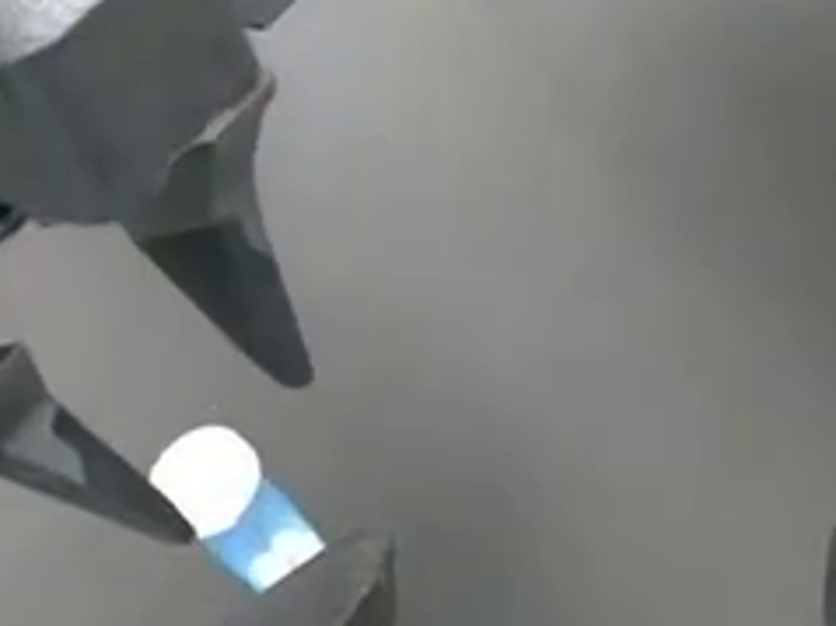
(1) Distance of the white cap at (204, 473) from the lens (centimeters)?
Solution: That's 28.4 cm.
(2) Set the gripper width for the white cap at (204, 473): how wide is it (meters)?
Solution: About 0.023 m, judging by the image.
